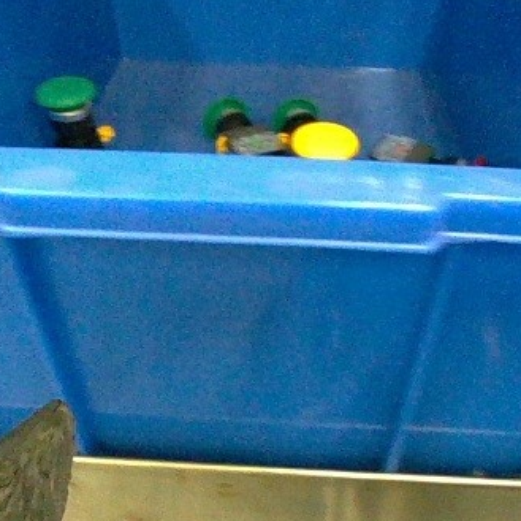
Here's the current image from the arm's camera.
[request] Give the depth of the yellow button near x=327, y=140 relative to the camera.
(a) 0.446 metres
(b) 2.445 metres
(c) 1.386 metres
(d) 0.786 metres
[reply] (a) 0.446 metres
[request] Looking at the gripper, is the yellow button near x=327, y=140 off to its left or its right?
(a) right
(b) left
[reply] (a) right
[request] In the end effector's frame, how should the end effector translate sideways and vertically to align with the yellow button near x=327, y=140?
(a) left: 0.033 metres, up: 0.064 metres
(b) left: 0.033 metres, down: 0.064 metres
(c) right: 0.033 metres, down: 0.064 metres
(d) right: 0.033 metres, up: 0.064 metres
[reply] (c) right: 0.033 metres, down: 0.064 metres
